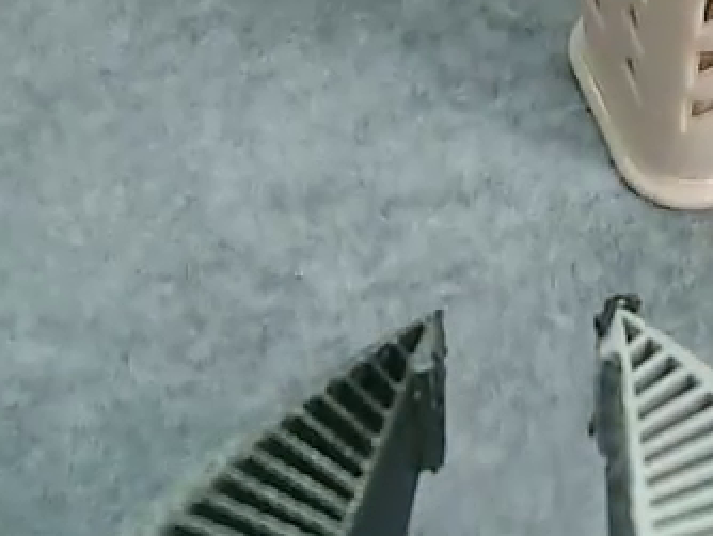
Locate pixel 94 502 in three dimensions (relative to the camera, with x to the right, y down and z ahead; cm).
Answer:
(-5.5, 4.9, 21.9)

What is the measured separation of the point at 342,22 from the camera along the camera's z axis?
11.13 inches

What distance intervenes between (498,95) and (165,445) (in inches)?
4.79

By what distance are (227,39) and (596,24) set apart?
0.373 feet

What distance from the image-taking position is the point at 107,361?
0.237 m

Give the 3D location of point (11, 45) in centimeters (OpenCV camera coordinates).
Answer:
(-10.4, -6.8, 30.3)

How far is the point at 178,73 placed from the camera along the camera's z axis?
0.284 m

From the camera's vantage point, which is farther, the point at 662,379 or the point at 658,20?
the point at 658,20

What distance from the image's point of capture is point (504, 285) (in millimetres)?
226

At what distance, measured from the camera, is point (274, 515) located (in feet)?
0.323

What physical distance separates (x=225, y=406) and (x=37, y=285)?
0.063 meters

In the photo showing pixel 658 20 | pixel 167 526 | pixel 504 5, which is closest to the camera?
pixel 167 526

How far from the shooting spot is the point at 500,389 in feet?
0.697

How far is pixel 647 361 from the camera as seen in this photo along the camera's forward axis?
117 mm

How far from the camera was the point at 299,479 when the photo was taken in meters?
0.102

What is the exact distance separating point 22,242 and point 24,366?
0.121ft

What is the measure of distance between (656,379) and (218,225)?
6.21 inches

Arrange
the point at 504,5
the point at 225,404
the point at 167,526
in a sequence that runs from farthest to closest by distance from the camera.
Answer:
the point at 504,5 > the point at 225,404 > the point at 167,526

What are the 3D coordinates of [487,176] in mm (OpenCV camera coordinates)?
(33, -23, 243)

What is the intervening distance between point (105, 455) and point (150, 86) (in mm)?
110

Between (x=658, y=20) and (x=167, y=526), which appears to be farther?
(x=658, y=20)

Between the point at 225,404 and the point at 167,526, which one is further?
the point at 225,404

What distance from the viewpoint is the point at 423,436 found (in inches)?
5.03
